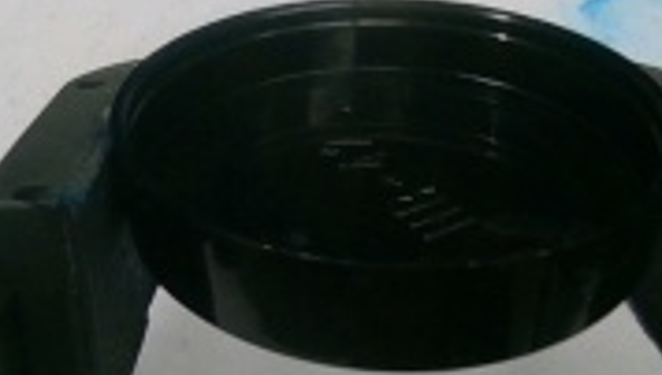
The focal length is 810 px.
How far is the round black cap at 396,183 from me, looking through this camera?
8.7 cm.

I'd like the distance from the camera to the spot at pixel 407,61.
It's about 9.2 cm away.

The spot at pixel 206,176 closer than 20 cm to the lens?
yes

